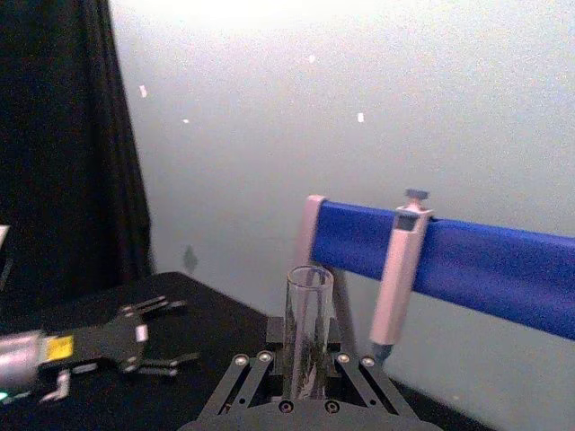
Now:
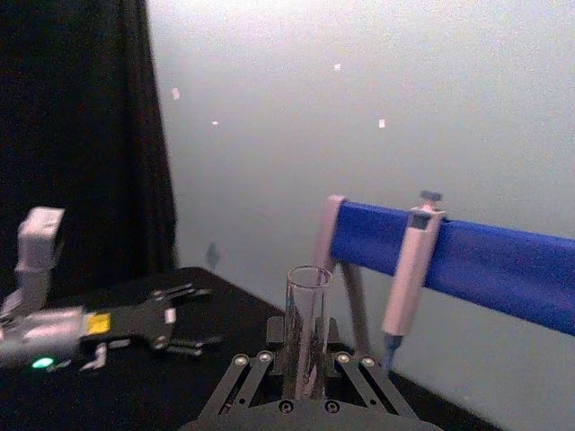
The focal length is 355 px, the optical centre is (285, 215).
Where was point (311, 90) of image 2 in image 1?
[286, 84]
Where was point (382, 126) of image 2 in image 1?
[361, 120]
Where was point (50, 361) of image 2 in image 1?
[5, 395]
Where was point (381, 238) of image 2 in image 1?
[365, 240]
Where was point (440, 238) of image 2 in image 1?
[427, 239]
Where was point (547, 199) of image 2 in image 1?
[534, 193]
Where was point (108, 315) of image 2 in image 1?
[70, 337]
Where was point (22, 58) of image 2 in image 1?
out of view
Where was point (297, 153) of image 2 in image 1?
[274, 151]
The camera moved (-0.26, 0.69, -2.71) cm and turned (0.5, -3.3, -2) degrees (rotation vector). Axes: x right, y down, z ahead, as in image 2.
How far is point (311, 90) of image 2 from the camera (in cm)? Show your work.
In image 1: (286, 84)
Lens distortion: small
Corrected for the turn = (286, 84) rotated by (-0.5, 3.3, 2) degrees = (311, 88)
Parallax in y = 88 - 90 = -2 px, too small to triangulate
Depth ≈ 57.7 cm
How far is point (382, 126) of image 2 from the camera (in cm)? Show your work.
In image 1: (361, 120)
Lens distortion: small
Corrected for the turn = (361, 120) rotated by (-0.5, 3.3, 2) degrees = (386, 125)
Parallax in x = 386 - 382 = 4 px, too small to triangulate
Depth ≈ 48.9 cm
